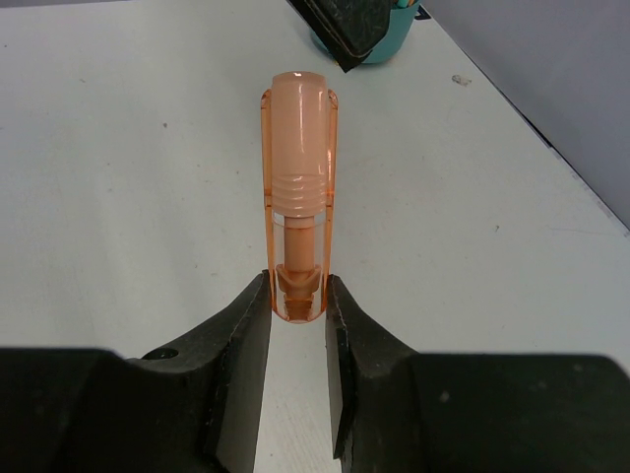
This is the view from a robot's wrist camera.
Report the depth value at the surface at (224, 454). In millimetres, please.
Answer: 74 mm
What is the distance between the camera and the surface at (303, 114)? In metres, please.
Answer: 0.127 m
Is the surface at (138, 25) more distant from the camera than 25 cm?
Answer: yes
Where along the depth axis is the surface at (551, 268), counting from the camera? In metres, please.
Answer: 0.440 m
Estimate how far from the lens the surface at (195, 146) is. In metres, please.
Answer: 0.438 m
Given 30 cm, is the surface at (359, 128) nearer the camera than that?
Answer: no
